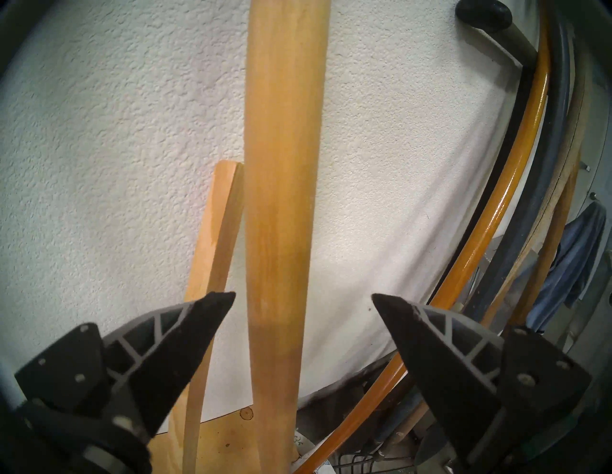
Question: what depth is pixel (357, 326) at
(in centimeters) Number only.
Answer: 47.1

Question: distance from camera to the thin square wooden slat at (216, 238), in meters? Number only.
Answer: 0.150

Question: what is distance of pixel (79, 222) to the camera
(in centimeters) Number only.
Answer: 13.6

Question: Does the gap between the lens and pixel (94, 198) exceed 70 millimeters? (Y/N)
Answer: Y

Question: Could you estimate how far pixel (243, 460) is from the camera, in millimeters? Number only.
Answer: 373

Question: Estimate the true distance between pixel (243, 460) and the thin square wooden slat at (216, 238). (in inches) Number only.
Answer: 19.3

